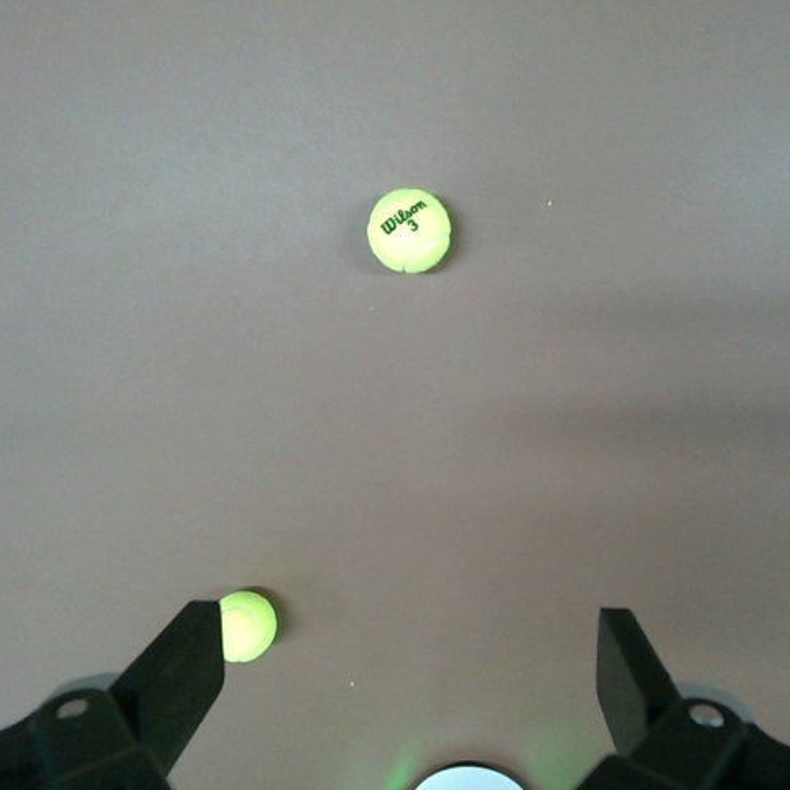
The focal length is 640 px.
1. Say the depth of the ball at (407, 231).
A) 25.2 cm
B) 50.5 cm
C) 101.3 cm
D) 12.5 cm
B) 50.5 cm
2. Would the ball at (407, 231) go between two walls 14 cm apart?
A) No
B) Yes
B) Yes
